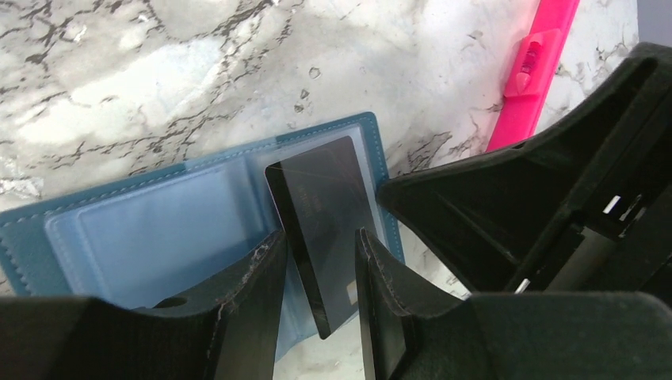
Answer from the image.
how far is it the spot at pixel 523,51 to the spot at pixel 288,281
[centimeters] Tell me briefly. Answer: I'd say 22.2 centimeters.
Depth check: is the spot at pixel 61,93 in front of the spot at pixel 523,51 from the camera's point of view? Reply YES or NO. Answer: YES
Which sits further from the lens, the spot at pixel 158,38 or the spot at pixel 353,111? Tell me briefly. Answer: It's the spot at pixel 353,111.
